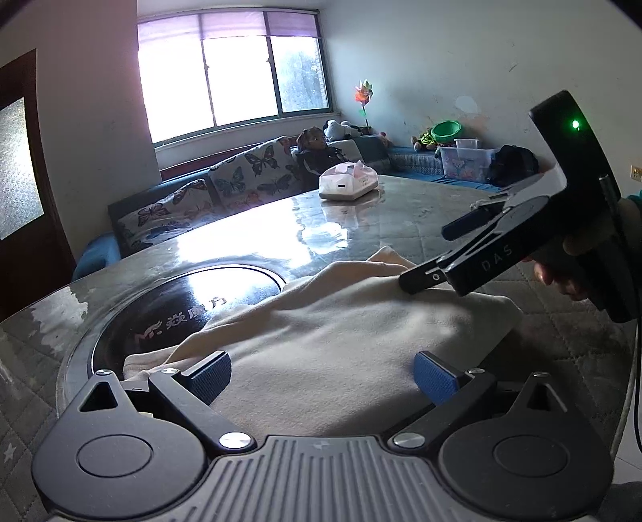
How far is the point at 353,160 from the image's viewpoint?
7.087 ft

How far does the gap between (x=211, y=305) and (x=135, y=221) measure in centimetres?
157.3

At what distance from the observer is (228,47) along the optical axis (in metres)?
2.119

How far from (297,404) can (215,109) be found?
294.4 cm

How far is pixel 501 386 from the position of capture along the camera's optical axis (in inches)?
3.48

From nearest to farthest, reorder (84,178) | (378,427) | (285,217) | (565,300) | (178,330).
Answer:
1. (378,427)
2. (565,300)
3. (178,330)
4. (285,217)
5. (84,178)

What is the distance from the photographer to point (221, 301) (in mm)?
307

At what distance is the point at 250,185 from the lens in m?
1.820

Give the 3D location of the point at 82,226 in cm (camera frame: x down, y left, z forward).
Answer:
(-35.9, 155.4, 143.5)

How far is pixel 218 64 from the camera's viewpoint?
215.7 centimetres

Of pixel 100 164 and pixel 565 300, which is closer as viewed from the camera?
pixel 565 300

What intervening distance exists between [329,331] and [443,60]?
251.9 centimetres

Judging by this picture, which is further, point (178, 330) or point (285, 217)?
point (285, 217)

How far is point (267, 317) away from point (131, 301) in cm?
24.1

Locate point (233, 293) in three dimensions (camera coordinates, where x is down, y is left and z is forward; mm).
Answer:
(12, 98, 317)

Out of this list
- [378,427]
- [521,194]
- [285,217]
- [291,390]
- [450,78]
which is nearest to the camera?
[378,427]

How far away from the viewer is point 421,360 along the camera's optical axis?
0.413ft

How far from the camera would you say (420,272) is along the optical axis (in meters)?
0.207

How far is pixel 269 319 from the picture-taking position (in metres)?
0.229

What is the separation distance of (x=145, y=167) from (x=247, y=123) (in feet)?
4.092

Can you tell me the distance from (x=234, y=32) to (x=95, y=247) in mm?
2449

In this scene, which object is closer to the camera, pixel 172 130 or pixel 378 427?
pixel 378 427

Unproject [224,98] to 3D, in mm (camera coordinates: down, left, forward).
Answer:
(-1757, 937, 2347)
